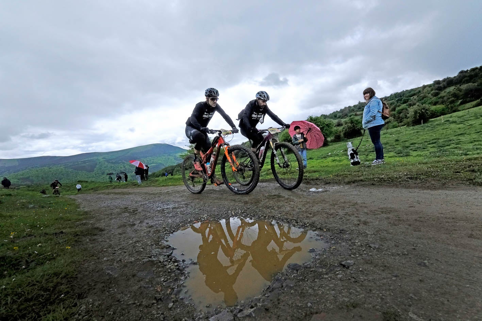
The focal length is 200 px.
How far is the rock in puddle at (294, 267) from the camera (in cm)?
187.0
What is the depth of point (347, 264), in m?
1.787
